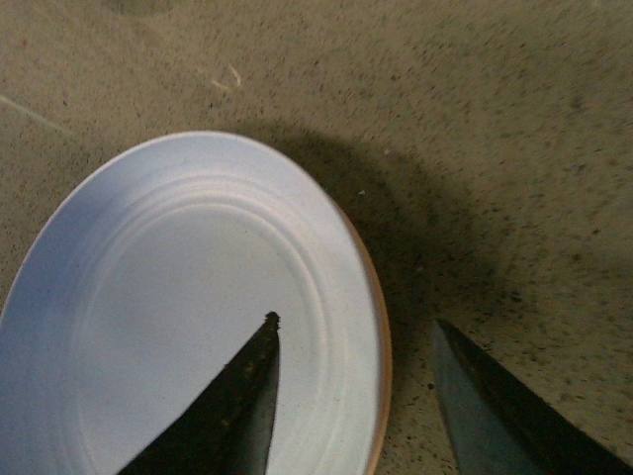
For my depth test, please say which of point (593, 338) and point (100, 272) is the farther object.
Point (100, 272).
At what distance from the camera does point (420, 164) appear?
19.2 centimetres.
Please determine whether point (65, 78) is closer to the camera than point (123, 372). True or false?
False.
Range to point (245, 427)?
7.0 centimetres.
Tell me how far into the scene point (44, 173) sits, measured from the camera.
30.1 centimetres.
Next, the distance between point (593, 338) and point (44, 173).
36.2 centimetres.
